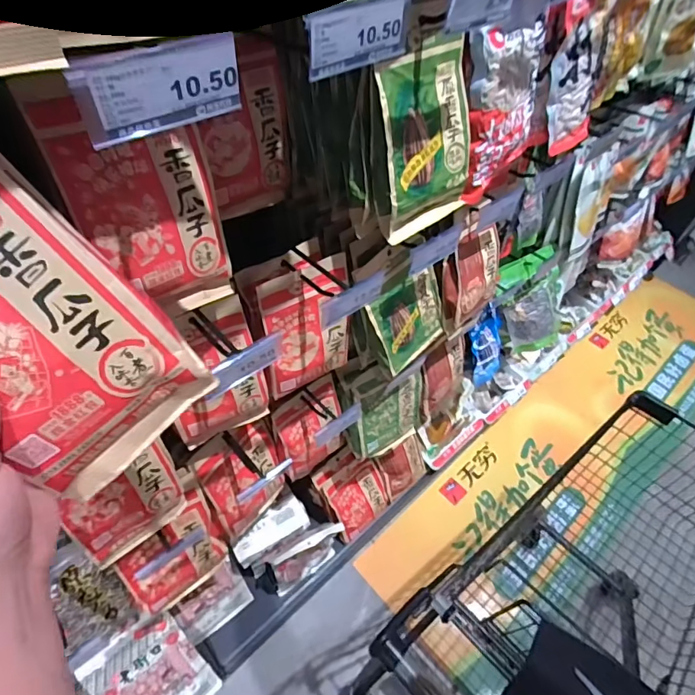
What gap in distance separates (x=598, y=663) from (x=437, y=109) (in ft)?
1.752

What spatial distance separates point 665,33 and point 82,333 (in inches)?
46.95

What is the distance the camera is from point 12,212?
250 mm

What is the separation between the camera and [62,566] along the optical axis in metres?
0.814

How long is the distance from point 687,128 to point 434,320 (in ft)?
4.136

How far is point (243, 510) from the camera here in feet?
2.925

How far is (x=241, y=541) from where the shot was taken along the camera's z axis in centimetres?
104.3

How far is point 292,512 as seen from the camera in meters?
1.108

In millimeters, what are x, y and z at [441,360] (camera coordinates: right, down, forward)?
(215, 30, 1051)

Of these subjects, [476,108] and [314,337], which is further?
[314,337]

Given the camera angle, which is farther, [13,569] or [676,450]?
[676,450]

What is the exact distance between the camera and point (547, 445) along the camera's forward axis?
1.685 meters

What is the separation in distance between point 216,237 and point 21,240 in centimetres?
23.8

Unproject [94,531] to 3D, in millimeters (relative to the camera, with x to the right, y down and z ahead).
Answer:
(-295, 215, 538)

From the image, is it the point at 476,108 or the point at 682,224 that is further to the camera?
the point at 682,224

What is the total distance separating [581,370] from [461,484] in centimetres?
74.8

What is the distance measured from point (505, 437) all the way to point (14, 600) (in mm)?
1644

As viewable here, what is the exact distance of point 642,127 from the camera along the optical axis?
113.5 cm

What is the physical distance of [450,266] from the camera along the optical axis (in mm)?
772

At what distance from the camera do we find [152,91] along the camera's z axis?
27.1cm

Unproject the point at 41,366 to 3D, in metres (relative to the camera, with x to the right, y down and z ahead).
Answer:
(-0.182, 0.011, 0.275)

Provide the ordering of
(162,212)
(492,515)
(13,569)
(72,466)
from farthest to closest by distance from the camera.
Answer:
1. (492,515)
2. (162,212)
3. (72,466)
4. (13,569)

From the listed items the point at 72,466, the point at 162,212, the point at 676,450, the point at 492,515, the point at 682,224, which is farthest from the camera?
the point at 682,224
